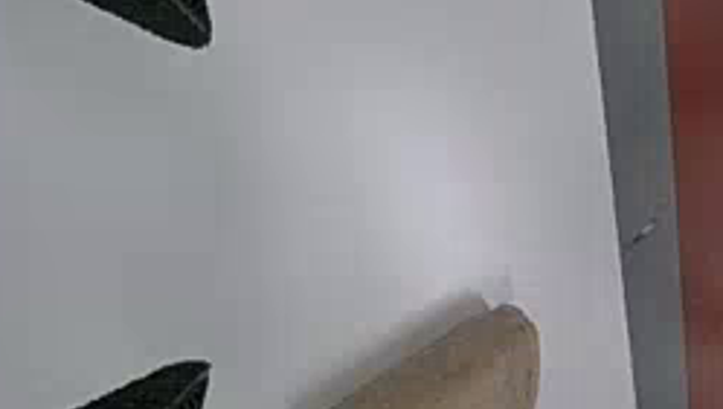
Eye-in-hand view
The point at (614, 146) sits 195 cm from the camera.
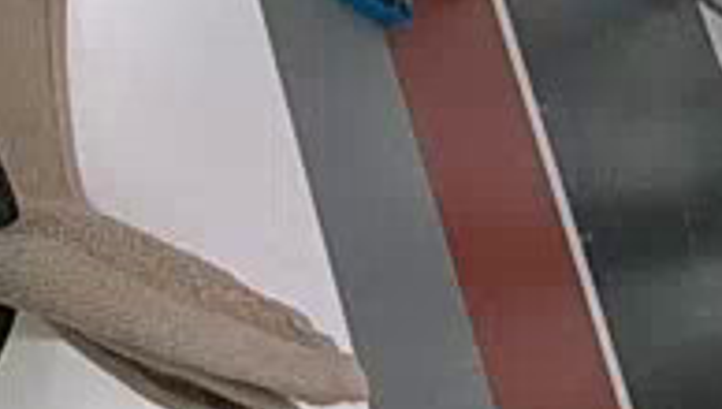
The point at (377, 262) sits 200 cm from the camera.
